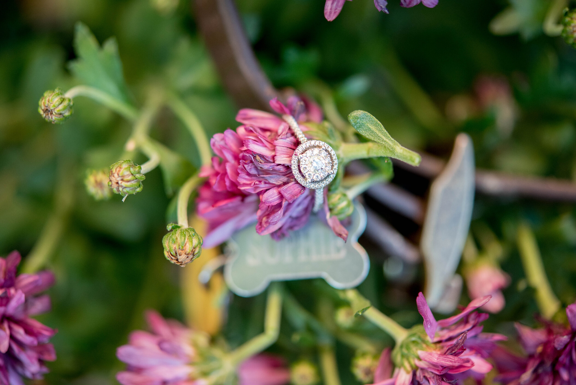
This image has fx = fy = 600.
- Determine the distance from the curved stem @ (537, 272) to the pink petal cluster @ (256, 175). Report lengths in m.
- Approximately 0.100 m
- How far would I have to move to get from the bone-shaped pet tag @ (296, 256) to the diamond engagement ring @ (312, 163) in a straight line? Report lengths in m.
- Approximately 0.031 m
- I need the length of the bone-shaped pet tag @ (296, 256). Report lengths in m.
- Approximately 0.032 m
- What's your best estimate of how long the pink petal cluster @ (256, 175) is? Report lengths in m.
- Approximately 0.035 m
